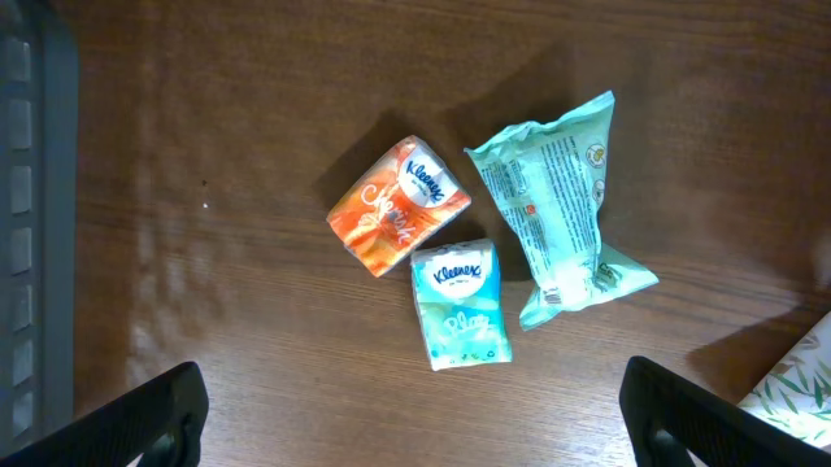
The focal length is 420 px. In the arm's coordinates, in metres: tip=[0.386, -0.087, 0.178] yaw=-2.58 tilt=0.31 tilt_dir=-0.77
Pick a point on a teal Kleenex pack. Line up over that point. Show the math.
Teal Kleenex pack: pixel (455, 267)
Where the gripper would land: (435, 247)
Gap right in the picture ≈ 0.012 m
Gap up in the picture ≈ -0.011 m
Picture right, in the arm's axes = (cos(yaw), sin(yaw)) = (cos(-2.58), sin(-2.58)) = (-0.846, -0.533)
Picture up, in the arm's axes = (-sin(yaw), cos(yaw)) = (0.533, -0.846)
Move = gap right × picture right + gap up × picture up = 0.012 × (-0.846, -0.533) + (-0.011) × (0.533, -0.846) = (-0.016, 0.003) m
Goal = tip + move = (0.386, -0.087) + (-0.016, 0.003) = (0.370, -0.084) m
Distance to move = √((-0.016)² + 0.003²) = 0.016 m
Lined up already (within 0.02 m)? 0.016 < 0.02, so yes
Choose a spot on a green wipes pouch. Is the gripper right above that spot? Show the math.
Green wipes pouch: pixel (540, 162)
Where the gripper would land: (435, 247)
Gap right in the picture ≈ 0.054 m
Gap up in the picture ≈ 0.051 m
Picture right, in the arm's axes = (cos(yaw), sin(yaw)) = (cos(-2.58), sin(-2.58)) = (-0.846, -0.533)
Picture up, in the arm's axes = (-sin(yaw), cos(yaw)) = (0.533, -0.846)
Move = gap right × picture right + gap up × picture up = 0.054 × (-0.846, -0.533) + 0.051 × (0.533, -0.846) = (-0.019, -0.072) m
Goal = tip + move = (0.386, -0.087) + (-0.019, -0.072) = (0.367, -0.159) m
Distance to move = √((-0.019)² + (-0.072)²) = 0.074 m
Lined up (within 0.02 m)? 0.074 ≥ 0.02, so no
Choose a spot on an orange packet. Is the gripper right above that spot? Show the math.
Orange packet: pixel (405, 199)
Where the gripper would land: (435, 247)
Gap right in the picture ≈ -0.018 m
Gap up in the picture ≈ 0.029 m
Picture right, in the arm's axes = (cos(yaw), sin(yaw)) = (cos(-2.58), sin(-2.58)) = (-0.846, -0.533)
Picture up, in the arm's axes = (-sin(yaw), cos(yaw)) = (0.533, -0.846)
Move = gap right × picture right + gap up × picture up = -0.018 × (-0.846, -0.533) + 0.029 × (0.533, -0.846) = (0.031, -0.015) m
Goal = tip + move = (0.386, -0.087) + (0.031, -0.015) = (0.417, -0.102) m
Distance to move = √(0.031² + (-0.015)²) = 0.034 m
Lined up (within 0.02 m)? 0.034 ≥ 0.02, so no
